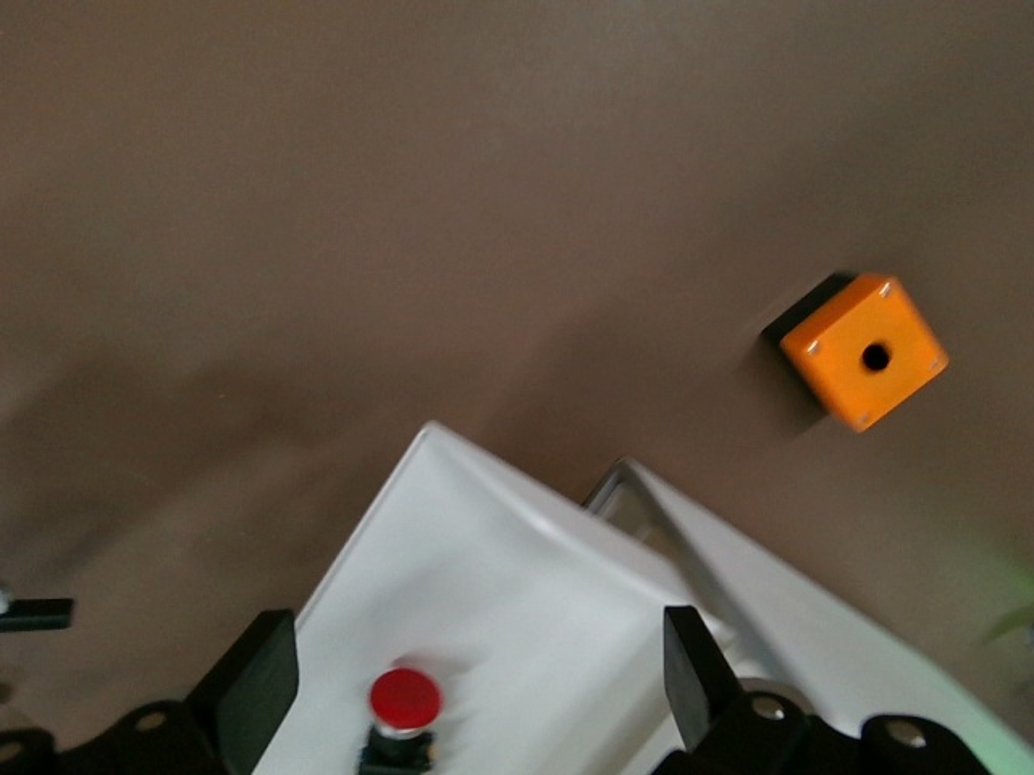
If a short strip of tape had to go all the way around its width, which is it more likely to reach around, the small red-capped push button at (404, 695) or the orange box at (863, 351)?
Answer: The small red-capped push button
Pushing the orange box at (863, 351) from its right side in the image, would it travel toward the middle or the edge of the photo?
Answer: The middle
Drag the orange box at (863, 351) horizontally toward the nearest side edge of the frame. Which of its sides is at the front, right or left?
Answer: Right
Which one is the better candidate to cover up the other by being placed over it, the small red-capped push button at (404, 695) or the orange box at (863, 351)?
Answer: The orange box
